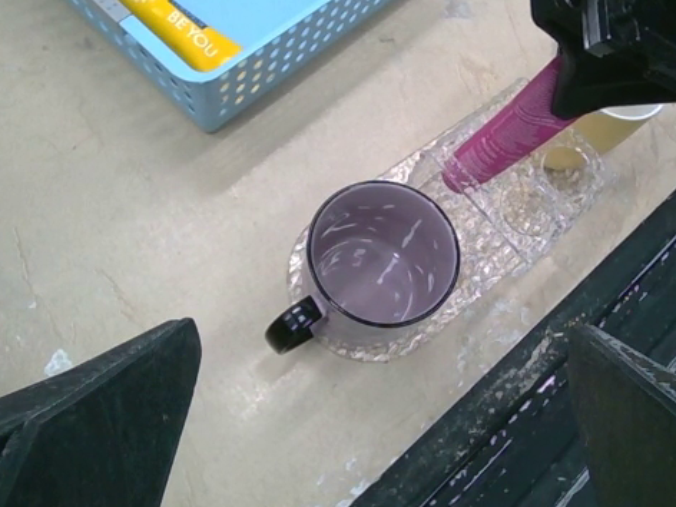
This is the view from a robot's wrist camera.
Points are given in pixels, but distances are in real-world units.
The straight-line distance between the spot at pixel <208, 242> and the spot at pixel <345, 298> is 10.1 cm.
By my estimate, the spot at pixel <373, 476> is 40.1 cm from the camera.
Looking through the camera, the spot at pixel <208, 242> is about 43.5 cm away.
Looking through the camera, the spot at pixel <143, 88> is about 46.6 cm away.
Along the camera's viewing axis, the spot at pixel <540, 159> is 48.8 cm out.
